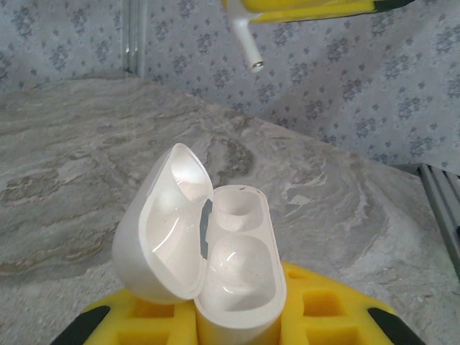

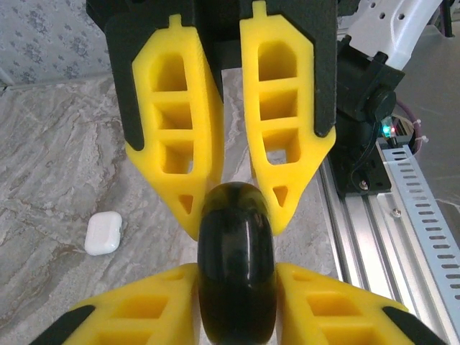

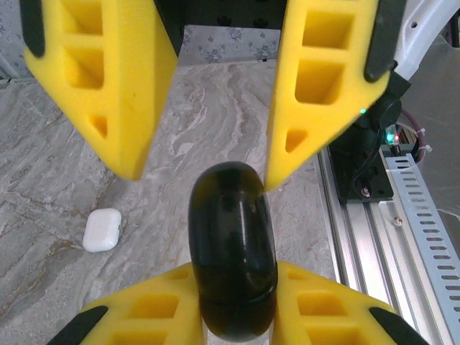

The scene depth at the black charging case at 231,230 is 60mm.
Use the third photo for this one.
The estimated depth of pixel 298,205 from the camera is 382mm.
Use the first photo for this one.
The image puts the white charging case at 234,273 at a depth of 70mm.
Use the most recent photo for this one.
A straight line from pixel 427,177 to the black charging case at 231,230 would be 424mm long.
